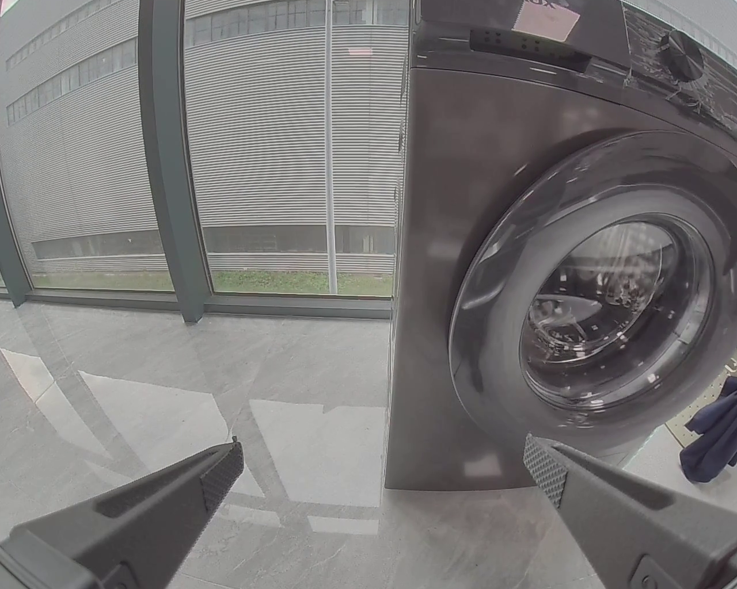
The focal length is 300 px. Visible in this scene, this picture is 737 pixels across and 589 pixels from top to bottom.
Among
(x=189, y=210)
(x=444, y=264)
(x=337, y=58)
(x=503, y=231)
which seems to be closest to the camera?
(x=503, y=231)

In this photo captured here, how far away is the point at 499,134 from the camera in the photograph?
248 mm

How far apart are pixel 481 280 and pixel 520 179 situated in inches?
4.34

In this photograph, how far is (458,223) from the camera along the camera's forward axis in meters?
0.29

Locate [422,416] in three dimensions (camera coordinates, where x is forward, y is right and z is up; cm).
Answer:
(43.5, 8.3, -18.7)

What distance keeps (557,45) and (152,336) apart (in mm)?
1391

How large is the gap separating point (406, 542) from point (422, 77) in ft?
2.36

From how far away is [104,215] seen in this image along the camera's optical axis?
3.452 feet

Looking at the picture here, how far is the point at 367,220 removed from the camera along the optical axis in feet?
3.48

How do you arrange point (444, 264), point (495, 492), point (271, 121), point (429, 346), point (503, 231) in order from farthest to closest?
point (271, 121) > point (495, 492) > point (429, 346) > point (444, 264) > point (503, 231)

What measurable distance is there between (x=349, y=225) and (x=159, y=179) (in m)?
0.69

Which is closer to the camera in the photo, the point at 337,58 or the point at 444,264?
the point at 444,264

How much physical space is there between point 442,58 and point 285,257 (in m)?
1.01

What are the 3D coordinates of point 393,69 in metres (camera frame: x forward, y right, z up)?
(0.812, 0.075, 0.714)

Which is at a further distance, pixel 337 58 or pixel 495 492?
pixel 337 58

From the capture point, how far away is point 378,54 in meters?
0.79

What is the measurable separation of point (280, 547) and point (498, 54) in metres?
0.80

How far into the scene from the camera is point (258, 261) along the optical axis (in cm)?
116.8

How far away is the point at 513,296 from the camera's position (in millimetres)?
301

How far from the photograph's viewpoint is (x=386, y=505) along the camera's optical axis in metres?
0.55

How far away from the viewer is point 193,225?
1071 mm

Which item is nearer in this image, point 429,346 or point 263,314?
point 429,346

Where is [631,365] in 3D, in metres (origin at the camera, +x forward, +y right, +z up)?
(0.386, 0.433, -0.118)
